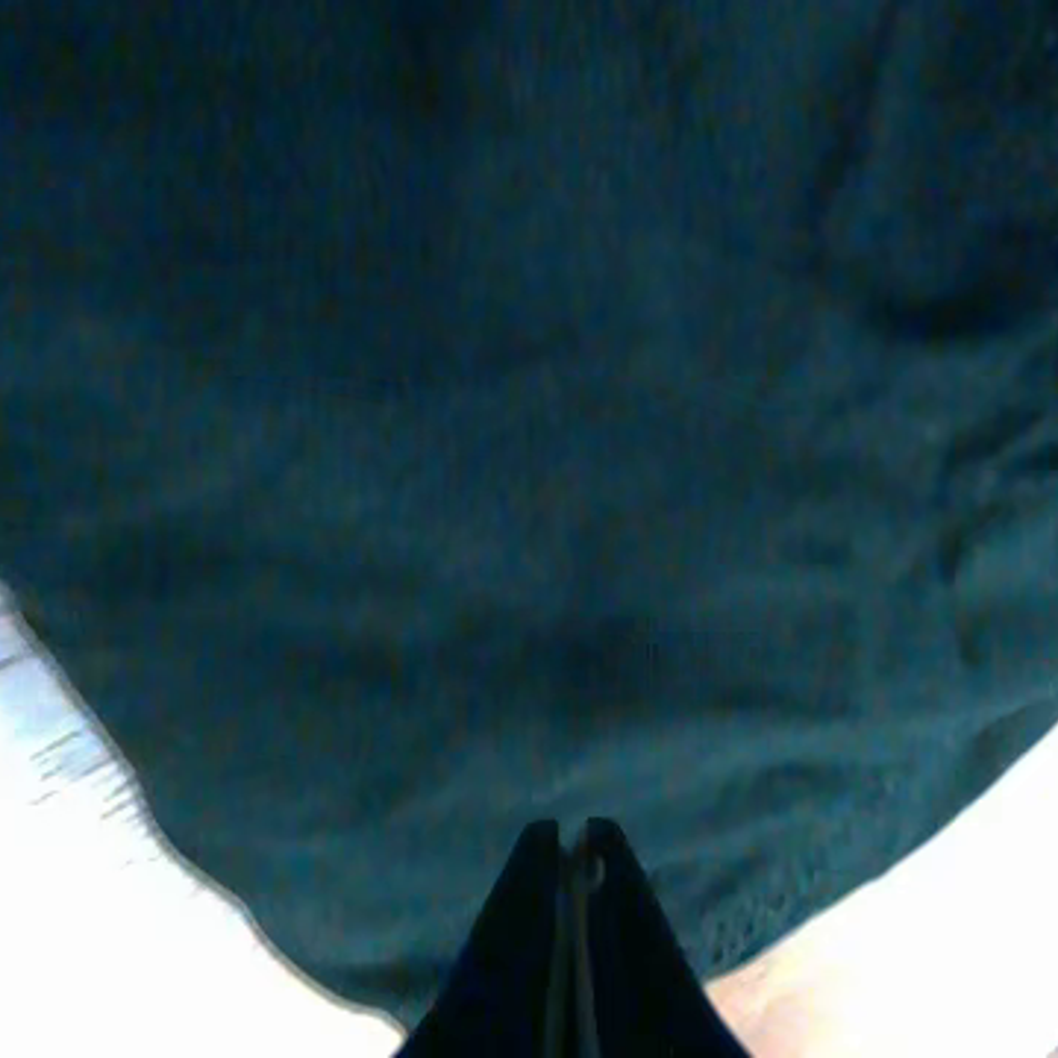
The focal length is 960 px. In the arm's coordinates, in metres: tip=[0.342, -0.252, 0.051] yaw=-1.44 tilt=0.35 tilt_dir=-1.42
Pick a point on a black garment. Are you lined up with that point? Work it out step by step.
Black garment: at (589, 407)
Where the gripper would land: (440, 588)
Error right in the image ≈ 0.024 m
Error up in the image ≈ 0.025 m
Image right, in the arm's axes = (cos(yaw), sin(yaw)) = (cos(-1.44), sin(-1.44)) = (0.130, -0.991)
Image up, in the arm's axes = (-sin(yaw), cos(yaw)) = (0.991, 0.130)
Move = error right · image right + error up · image up = 0.024 · (0.130, -0.991) + 0.025 · (0.991, 0.130) = (0.028, -0.021) m
Target = tip + move = (0.342, -0.252) + (0.028, -0.021) = (0.370, -0.273) m
Distance to move = √(0.028² + (-0.021)²) = 0.035 m
Lined up (within 0.02 m)? 0.035 ≥ 0.02, so no
